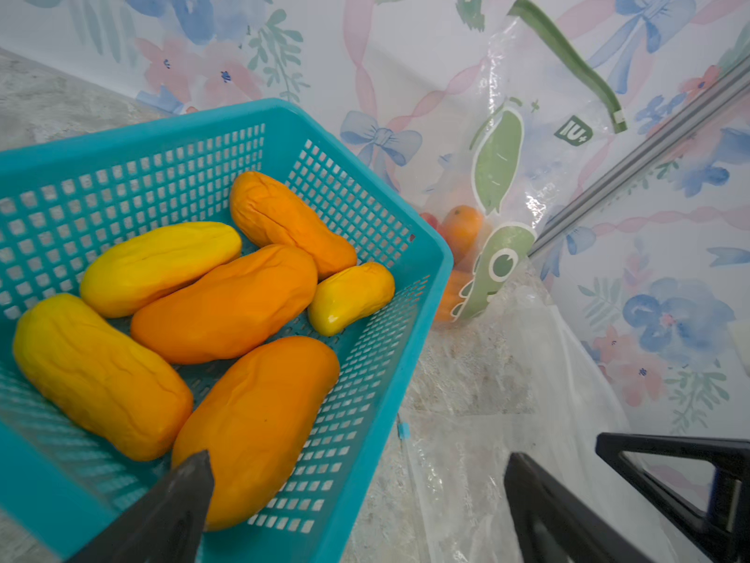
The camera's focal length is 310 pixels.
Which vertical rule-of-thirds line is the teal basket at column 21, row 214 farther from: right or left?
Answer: right
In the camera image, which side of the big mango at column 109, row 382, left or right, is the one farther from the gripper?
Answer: left
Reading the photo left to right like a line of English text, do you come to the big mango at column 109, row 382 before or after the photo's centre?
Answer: before
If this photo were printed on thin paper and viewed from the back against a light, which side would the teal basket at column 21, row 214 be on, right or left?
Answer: right
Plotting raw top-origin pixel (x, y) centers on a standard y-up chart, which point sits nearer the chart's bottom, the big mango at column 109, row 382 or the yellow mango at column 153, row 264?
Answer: the yellow mango
